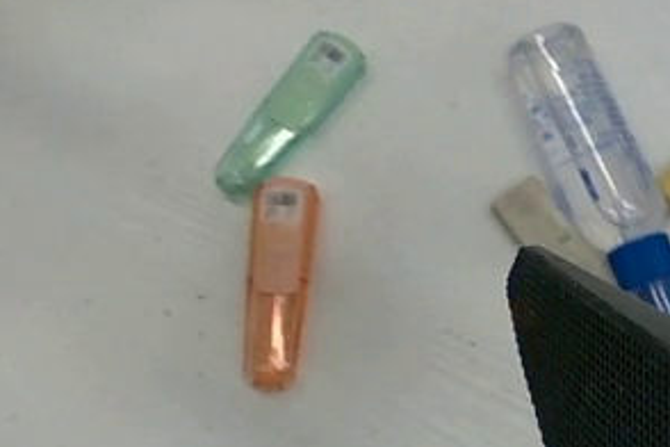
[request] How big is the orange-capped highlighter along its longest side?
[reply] 3.3 inches.
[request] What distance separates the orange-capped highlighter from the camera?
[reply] 14.4 inches.
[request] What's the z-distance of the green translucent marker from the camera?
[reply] 15.2 inches.
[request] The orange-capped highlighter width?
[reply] 0.9 inches.
